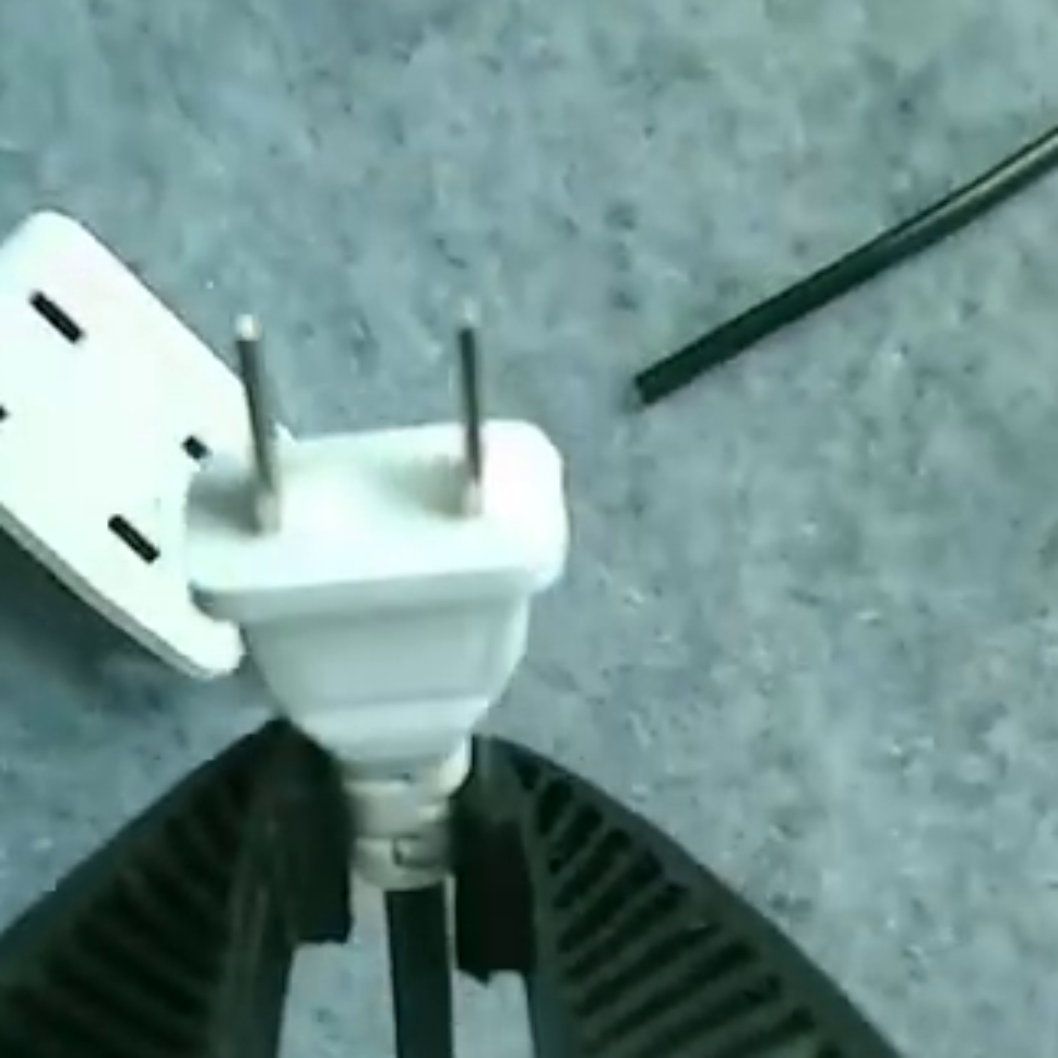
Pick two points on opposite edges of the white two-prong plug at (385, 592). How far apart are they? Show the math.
Actual span ≈ 2.4 cm
Endpoints: (189, 532), (524, 635)
Span in the image = √((524 − 189)² + (635 − 532)²) = 350 px
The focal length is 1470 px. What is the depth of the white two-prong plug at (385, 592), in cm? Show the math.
Depth = focal length × actual span ÷ span in the image = 1470 × 2.4 ÷ 350 = 10.1 cm
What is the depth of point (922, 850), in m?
0.197
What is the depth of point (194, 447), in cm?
16.7
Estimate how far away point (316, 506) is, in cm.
10.1
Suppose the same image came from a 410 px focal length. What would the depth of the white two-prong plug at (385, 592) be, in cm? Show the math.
Depth = focal length × actual span ÷ span in the image = 410 × 2.4 ÷ 350 = 2.8 cm
